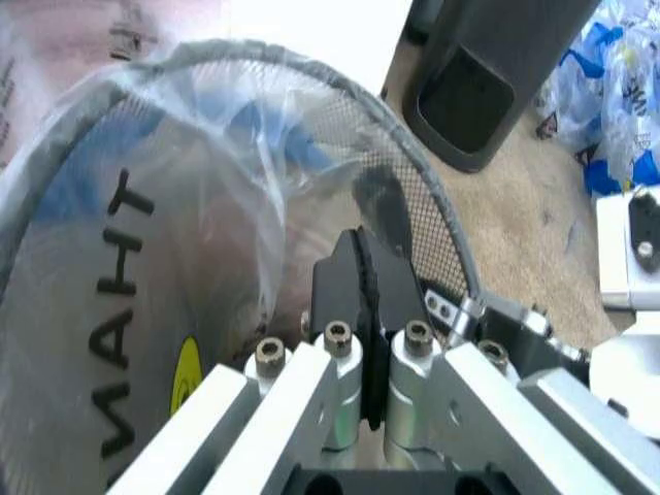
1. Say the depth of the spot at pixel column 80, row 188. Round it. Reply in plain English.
The range from the camera to the spot at pixel column 80, row 188 is 5 inches.
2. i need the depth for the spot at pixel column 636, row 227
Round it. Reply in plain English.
The camera sees the spot at pixel column 636, row 227 at a depth of 5 inches.
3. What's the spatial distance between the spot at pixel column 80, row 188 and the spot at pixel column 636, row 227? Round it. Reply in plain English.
As the crow flies, the spot at pixel column 80, row 188 to the spot at pixel column 636, row 227 is 9 inches.
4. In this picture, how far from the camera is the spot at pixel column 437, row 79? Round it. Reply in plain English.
In camera coordinates, the spot at pixel column 437, row 79 has a depth of 26 inches.
